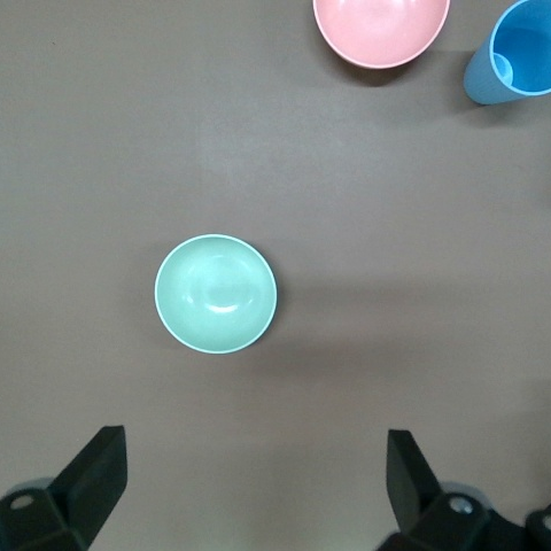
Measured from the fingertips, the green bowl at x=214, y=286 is 38 cm away.
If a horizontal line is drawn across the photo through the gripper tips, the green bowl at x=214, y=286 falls above it.
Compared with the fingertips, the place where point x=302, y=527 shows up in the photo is lower.
